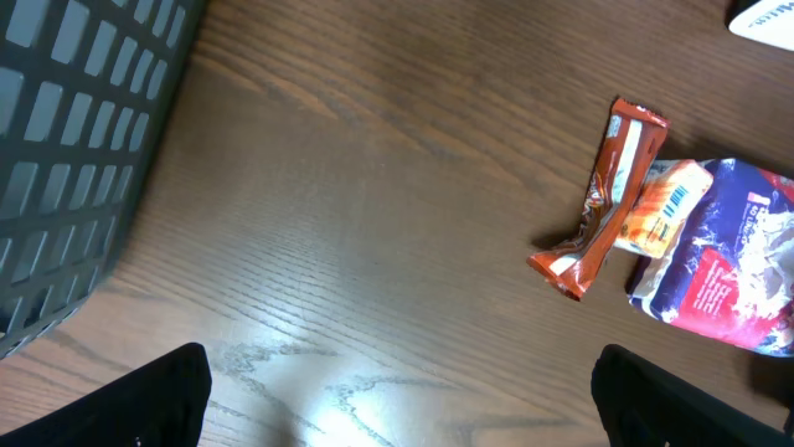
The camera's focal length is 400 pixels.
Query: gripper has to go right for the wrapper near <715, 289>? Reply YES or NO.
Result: YES
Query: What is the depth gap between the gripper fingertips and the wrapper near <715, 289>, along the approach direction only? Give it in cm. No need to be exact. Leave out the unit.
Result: 18
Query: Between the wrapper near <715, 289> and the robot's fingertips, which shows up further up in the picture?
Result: the wrapper near <715, 289>
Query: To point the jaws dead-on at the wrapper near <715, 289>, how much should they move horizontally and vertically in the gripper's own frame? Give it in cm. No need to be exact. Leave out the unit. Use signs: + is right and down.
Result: (24, 10)
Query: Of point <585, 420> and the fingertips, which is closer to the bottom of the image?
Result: point <585, 420>
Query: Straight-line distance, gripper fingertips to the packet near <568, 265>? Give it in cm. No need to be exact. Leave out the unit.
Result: 26
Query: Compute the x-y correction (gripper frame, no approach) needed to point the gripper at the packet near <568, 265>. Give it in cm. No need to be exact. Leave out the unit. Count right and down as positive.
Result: (13, 9)
